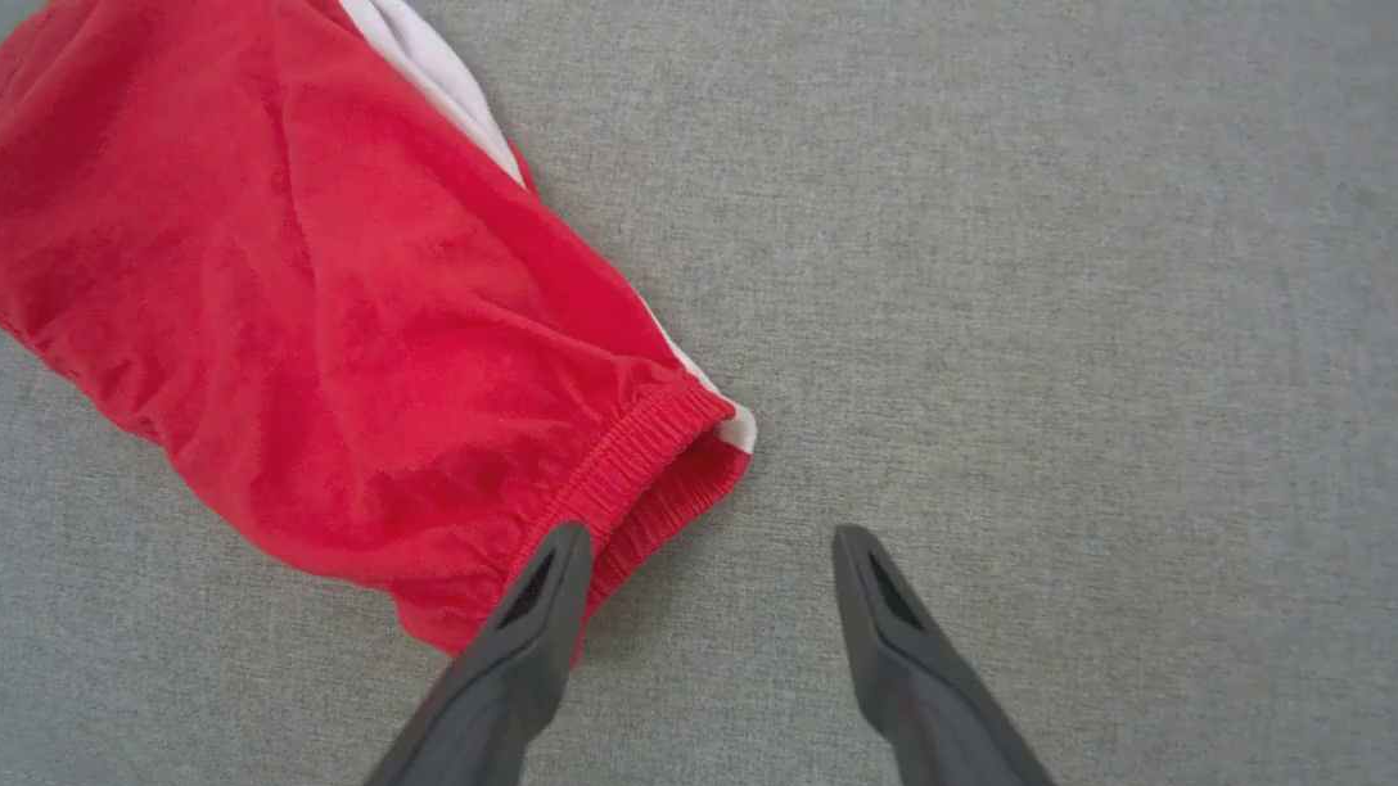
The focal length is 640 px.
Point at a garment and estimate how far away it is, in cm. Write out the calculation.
Position in the image: (315, 320)
Opposite edges: (171, 461), (502, 131)
Span in the image = √((502 − 171)² + (461 − 131)²) = 467 px
Physical span ≈ 14.3 cm
Distance = focal length × physical span / span in the image = 640 × 14.3 / 467 = 19.6 cm
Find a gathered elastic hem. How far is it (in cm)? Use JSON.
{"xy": [649, 468], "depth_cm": 15.9}
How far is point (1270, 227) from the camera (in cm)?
21.0
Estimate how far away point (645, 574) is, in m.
0.191
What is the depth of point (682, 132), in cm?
21.7
